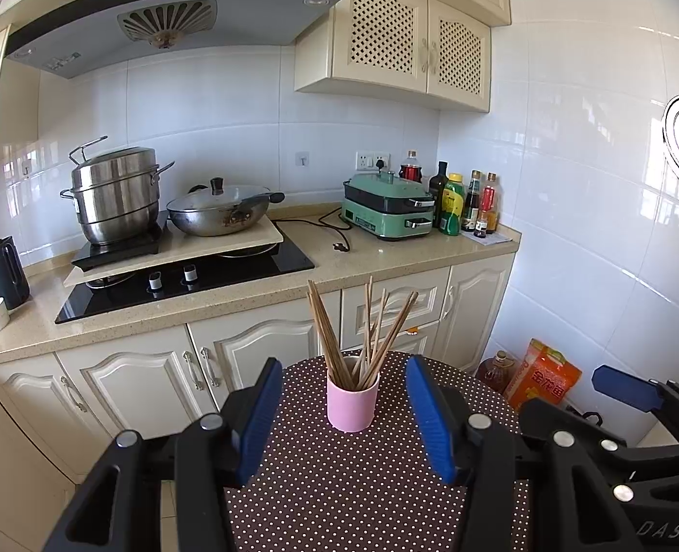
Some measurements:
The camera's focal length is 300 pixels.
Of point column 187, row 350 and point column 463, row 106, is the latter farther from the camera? yes
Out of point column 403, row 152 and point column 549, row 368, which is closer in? Point column 549, row 368, I think.
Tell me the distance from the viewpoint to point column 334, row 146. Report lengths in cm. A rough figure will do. About 119 centimeters from the camera.
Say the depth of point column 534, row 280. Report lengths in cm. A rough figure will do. 104 centimeters.
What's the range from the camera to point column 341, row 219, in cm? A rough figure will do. It's roughly 120 centimeters from the lens.
